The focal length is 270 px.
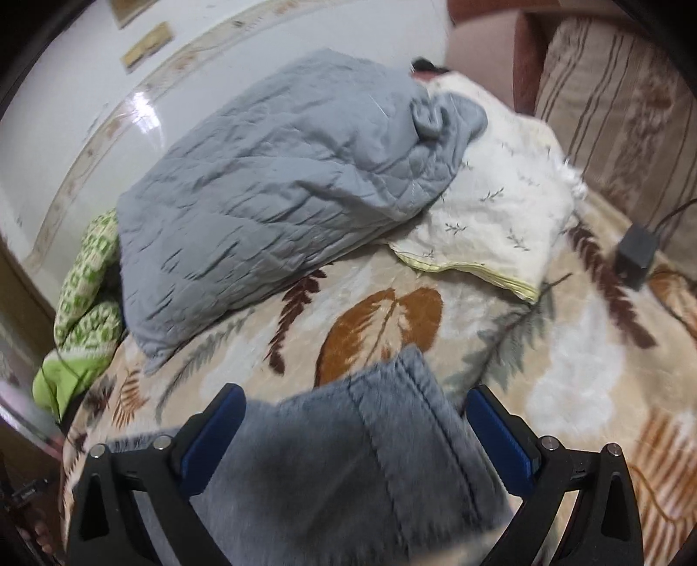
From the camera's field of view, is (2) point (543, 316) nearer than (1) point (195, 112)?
Yes

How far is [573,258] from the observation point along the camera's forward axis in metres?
0.209

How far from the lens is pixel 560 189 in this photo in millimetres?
207

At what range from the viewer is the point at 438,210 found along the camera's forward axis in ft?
0.879

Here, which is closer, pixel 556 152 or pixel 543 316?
pixel 543 316

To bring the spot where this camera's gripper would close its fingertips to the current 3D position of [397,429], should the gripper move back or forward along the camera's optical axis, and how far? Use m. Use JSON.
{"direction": "forward", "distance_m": 0.053}

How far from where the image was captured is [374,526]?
0.421 feet

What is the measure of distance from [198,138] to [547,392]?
0.556m

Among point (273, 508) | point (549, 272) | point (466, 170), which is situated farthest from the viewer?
point (466, 170)

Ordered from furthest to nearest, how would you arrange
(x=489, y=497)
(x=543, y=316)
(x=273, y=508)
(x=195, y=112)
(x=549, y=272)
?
1. (x=195, y=112)
2. (x=549, y=272)
3. (x=543, y=316)
4. (x=273, y=508)
5. (x=489, y=497)

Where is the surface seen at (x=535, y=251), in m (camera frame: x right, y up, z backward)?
(0.160, 0.049, -0.193)

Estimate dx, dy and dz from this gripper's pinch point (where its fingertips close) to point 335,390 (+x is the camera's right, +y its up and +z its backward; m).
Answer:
(-0.017, -0.037, -0.099)

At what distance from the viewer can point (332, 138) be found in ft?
0.796

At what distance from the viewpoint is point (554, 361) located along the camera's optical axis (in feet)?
0.531

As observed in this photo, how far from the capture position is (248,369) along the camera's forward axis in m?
0.290

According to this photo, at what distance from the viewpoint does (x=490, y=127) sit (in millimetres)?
226

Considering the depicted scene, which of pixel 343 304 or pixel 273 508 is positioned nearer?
pixel 273 508

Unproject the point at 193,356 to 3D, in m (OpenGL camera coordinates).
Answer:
(-0.242, -0.075, -0.349)

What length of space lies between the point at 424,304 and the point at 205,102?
0.735 meters

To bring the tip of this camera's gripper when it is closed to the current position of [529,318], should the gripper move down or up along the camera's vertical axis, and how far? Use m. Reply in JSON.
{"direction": "up", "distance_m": 0.027}

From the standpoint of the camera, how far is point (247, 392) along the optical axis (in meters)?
0.270

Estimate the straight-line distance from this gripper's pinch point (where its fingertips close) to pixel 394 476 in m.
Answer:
0.085

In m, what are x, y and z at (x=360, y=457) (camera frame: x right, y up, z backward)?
(0.005, -0.111, -0.177)

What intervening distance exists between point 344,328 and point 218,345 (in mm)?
193

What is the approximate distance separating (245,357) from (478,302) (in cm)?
26.6

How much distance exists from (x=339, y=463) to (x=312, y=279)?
227 millimetres

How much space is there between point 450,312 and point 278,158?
254 mm
